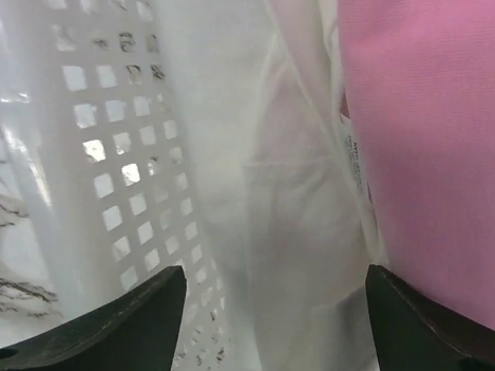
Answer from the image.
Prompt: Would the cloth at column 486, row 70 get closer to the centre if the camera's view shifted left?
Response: no

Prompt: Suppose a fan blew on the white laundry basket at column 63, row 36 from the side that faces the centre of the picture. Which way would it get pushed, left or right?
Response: left

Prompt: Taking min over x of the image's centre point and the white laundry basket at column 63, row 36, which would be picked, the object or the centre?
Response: the object

